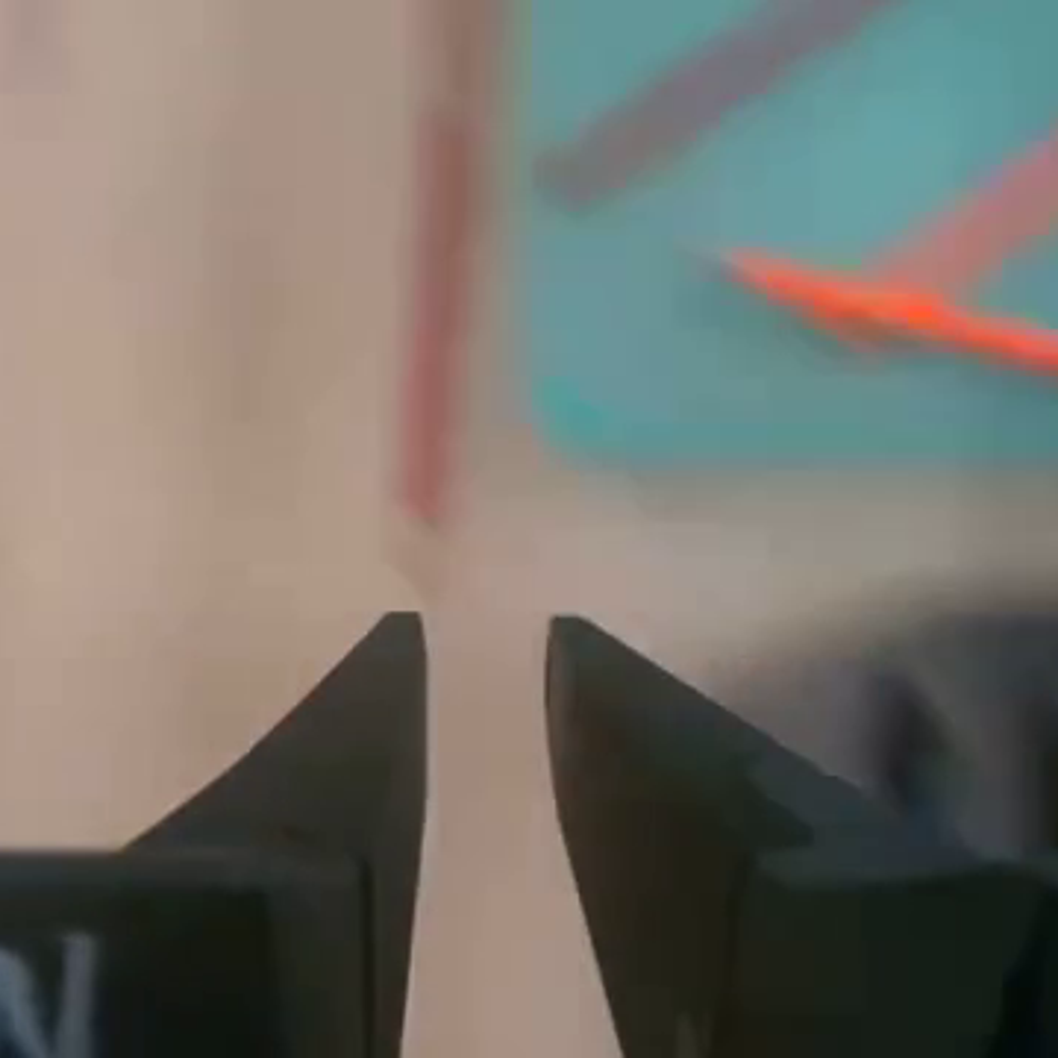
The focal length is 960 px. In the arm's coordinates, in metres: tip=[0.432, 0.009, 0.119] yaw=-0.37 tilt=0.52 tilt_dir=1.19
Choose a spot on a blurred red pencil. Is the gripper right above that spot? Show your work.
Blurred red pencil: at (439, 298)
Going straight down, the gripper lands at: (432, 681)
Offset right in the picture ≈ 0.002 m
Offset up in the picture ≈ 0.097 m
Picture right, in the arm's axes = (cos(yaw), sin(yaw)) = (cos(-0.37), sin(-0.37)) = (0.932, -0.362)
Picture up, in the arm's axes = (-sin(yaw), cos(yaw)) = (0.362, 0.932)
Move = offset right * picture right + offset up * picture up = 0.002 * (0.932, -0.362) + 0.097 * (0.362, 0.932) = (0.037, 0.090) m
Goal = tip + move = (0.432, 0.009) + (0.037, 0.090) = (0.469, 0.099) m
Length of the move = sqrt(0.037^2 + 0.090^2) = 0.097 m
Lined up (within 0.02 m)? 0.097 >= 0.02, so no
